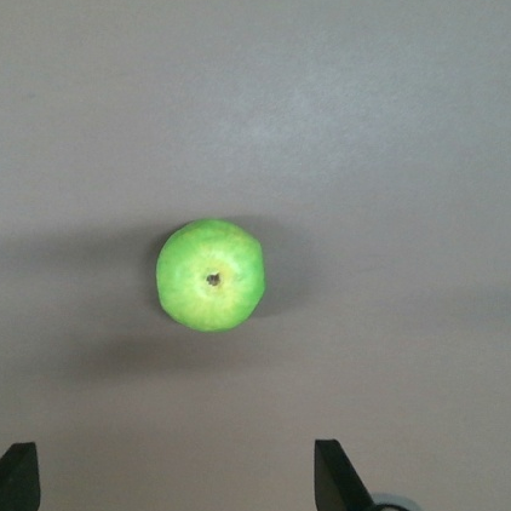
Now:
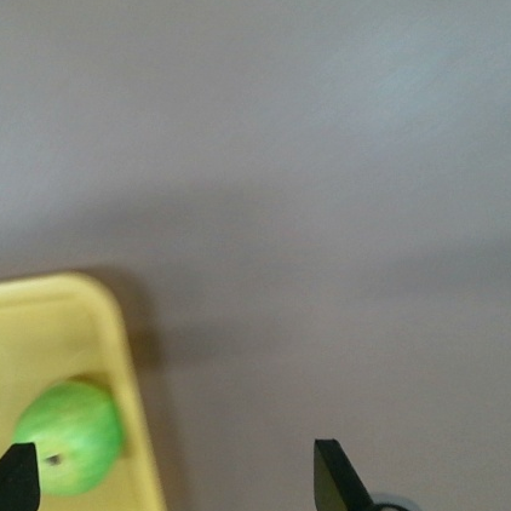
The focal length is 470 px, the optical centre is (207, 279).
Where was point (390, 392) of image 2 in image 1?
[10, 383]
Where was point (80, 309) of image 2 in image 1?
out of view
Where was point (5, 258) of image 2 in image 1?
out of view
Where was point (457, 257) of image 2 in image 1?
[53, 263]
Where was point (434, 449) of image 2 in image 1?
[54, 439]
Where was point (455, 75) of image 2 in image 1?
[36, 104]
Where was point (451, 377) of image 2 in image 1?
[60, 372]
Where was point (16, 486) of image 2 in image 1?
on the gripper
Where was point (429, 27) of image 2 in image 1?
[10, 61]
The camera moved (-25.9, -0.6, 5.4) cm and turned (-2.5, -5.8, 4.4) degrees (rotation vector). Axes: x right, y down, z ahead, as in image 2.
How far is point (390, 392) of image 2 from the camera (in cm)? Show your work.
In image 1: (10, 383)
Lens distortion: small
Corrected for the turn = (10, 383) rotated by (2.5, 5.8, -4.4) degrees = (73, 371)
Parallax in x = 73 - 390 = -317 px
Pixels from centre = 73 - 207 = -134 px
Depth = (focal length * move right - pixels from centre * move ahead) / parallax = (470 * (-25.9) - (-134) * 5.4) / (-317) = (-12173 - (-723.6)) / (-317) = -11449.4 / (-317) = 36.1 cm
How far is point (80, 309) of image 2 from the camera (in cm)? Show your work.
In image 1: out of view, so can't triangulate
Depth ≈ 36.6 cm
